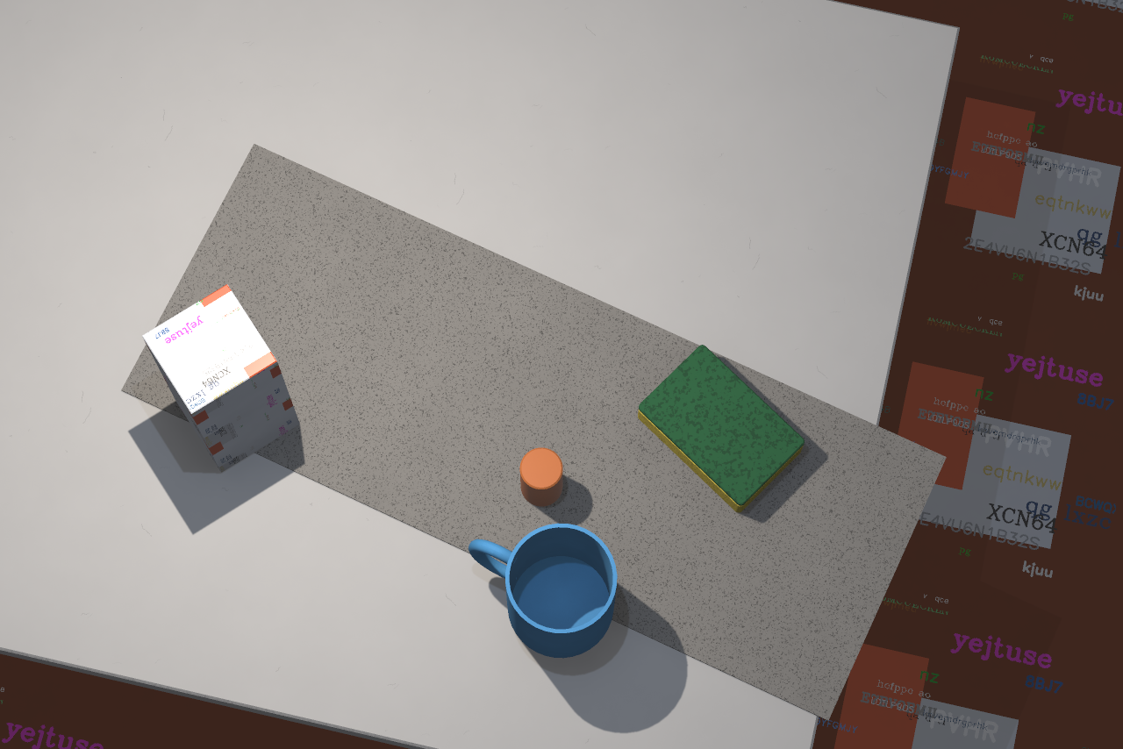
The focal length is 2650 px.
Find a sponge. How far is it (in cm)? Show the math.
Position in the image: (720, 428)
Opposite edges: (667, 377), (773, 478)
Size in the image = √((773 - 667)² + (478 - 377)²) = 146 px
Actual size ≈ 11.5 cm
Depth = focal length × actual size / size in the image = 2650 × 11.5 / 146 = 208.7 cm
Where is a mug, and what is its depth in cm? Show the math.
Position in the image: (555, 587)
Opposite edges: (529, 533), (593, 646)
Size in the image = √((593 - 529)² + (646 - 533)²) = 130 px
Actual size ≈ 10.3 cm
Depth = focal length × actual size / size in the image = 2650 × 10.3 / 130 = 210.0 cm
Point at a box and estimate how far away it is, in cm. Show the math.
Position in the image: (223, 377)
Opposite edges: (179, 405), (269, 350)
Size in the image = √((269 - 179)² + (405 - 350)²) = 105 px
Actual size ≈ 7.7 cm
Depth = focal length × actual size / size in the image = 2650 × 7.7 / 105 = 194.3 cm
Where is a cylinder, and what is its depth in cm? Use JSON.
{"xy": [541, 476], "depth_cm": 203.4}
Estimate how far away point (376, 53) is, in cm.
219.6
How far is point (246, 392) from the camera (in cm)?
195.3
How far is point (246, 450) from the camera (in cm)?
208.4
